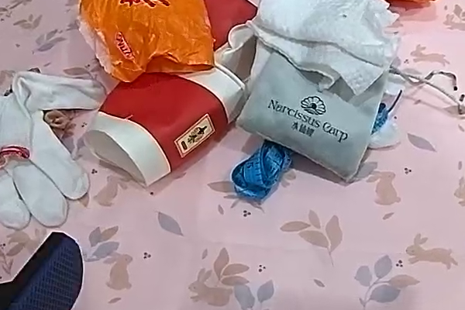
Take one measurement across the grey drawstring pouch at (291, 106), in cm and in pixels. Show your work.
Physical span ≈ 7.9 cm
Opposite edges: (245, 92), (372, 131)
Span in the image = √((372 − 245)² + (131 − 92)²) = 133 px
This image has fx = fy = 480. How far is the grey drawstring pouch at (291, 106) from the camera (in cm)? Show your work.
Distance = focal length × physical span ÷ span in the image = 480 × 7.9 ÷ 133 = 28.5 cm
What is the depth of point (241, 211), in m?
0.274
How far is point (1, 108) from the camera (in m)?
0.299
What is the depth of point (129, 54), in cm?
29.5
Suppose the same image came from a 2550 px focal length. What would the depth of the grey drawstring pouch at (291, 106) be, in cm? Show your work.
Distance = focal length × physical span ÷ span in the image = 2550 × 7.9 ÷ 133 = 151.5 cm
